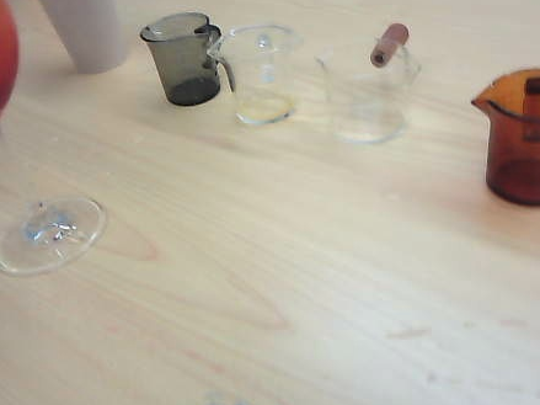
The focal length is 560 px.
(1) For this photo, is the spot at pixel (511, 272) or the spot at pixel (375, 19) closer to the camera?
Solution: the spot at pixel (511, 272)
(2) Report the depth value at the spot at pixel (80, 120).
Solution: 500 millimeters
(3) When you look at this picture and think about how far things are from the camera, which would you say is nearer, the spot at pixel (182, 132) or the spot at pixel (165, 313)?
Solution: the spot at pixel (165, 313)
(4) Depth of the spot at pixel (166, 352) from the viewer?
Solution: 289 millimeters
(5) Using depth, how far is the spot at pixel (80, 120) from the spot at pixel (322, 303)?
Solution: 310 millimeters
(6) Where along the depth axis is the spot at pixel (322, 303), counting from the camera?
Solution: 295 millimeters
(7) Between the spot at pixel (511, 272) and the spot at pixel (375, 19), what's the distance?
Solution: 352 millimeters
